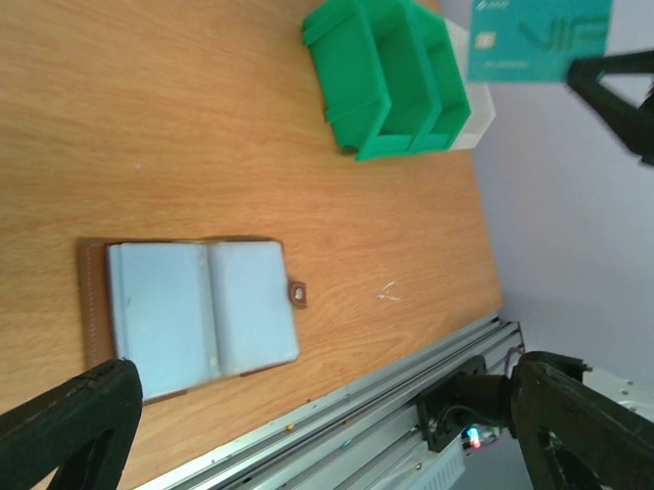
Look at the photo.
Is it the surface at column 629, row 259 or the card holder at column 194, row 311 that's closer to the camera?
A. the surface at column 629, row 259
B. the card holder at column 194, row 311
B
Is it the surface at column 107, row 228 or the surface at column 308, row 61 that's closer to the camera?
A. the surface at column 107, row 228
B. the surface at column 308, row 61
A
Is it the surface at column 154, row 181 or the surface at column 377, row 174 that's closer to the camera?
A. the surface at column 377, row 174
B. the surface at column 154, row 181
B
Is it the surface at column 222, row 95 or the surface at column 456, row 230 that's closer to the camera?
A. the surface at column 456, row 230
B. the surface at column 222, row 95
B
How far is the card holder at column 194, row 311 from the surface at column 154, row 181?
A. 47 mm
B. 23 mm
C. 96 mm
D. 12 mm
C
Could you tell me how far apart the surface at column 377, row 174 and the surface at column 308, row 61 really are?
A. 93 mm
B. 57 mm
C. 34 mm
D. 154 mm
D
